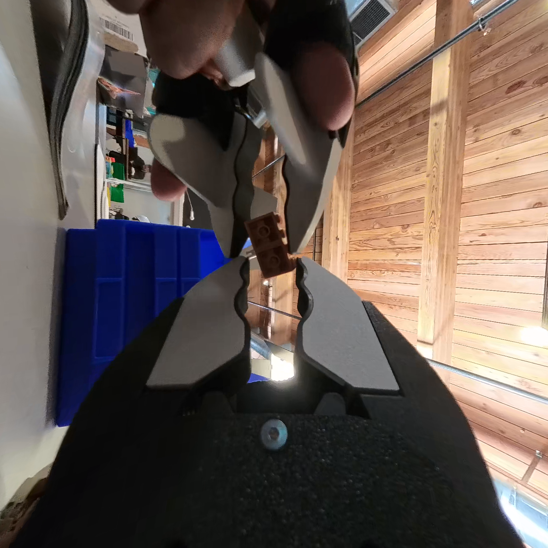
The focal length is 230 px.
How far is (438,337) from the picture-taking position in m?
2.01

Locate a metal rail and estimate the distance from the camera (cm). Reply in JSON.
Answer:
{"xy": [415, 65], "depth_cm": 191.3}

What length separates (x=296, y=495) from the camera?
1.64 inches

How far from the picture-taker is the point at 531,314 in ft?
5.64

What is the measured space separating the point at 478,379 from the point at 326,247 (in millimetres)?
1956

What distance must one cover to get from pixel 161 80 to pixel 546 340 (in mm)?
2602

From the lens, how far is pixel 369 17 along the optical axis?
6.951ft

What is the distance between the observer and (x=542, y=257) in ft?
5.50

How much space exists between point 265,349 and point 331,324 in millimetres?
3606

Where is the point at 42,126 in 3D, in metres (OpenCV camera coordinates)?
(-0.168, -0.107, 0.167)

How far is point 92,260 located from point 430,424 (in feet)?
0.94

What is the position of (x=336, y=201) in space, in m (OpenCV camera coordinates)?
(0.825, -0.949, 3.027)

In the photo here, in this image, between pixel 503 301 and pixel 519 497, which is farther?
pixel 503 301

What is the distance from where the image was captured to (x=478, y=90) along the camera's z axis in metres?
2.00

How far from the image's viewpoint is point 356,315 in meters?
0.09

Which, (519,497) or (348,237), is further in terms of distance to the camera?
(348,237)

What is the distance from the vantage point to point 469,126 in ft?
6.72

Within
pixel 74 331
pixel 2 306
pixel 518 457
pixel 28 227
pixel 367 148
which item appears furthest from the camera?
pixel 367 148
